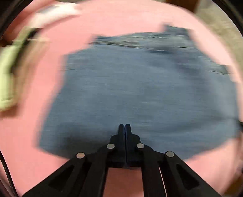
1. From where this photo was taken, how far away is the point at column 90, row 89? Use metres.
It's roughly 0.155 metres from the lens.
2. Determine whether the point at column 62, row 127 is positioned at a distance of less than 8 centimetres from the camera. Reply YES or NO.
NO.
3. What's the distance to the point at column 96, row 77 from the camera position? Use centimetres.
Around 16.0 centimetres.
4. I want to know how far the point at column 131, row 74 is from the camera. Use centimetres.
It's about 15.4 centimetres away.
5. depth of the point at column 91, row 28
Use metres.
Maybe 0.212 metres.
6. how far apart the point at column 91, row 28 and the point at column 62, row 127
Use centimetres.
It comes to 26.4 centimetres.
